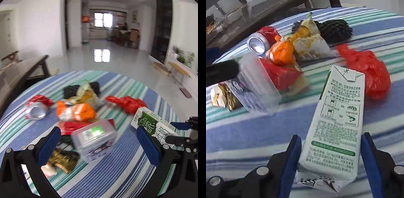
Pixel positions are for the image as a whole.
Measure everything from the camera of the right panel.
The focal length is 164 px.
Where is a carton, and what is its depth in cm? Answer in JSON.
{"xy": [338, 121], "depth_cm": 12.9}
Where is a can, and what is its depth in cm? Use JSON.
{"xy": [258, 44], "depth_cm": 34.0}
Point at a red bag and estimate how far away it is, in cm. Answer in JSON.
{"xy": [367, 69], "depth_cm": 19.6}
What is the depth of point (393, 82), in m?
0.214
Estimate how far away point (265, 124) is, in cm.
21.8
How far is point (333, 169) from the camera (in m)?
0.102
